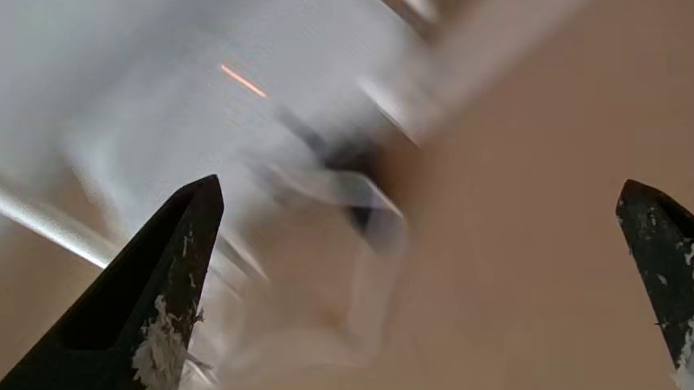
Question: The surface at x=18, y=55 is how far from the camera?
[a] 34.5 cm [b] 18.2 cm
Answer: [a]

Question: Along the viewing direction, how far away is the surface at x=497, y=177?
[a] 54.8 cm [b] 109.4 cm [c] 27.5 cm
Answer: [c]

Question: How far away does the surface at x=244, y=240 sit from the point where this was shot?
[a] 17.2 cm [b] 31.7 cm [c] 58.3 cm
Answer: [b]

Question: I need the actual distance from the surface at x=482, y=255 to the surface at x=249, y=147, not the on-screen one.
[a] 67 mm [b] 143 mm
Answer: [b]

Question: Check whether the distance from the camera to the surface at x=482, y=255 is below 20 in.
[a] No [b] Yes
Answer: [b]

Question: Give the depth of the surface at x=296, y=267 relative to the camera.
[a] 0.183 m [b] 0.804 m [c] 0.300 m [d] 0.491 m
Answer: [c]

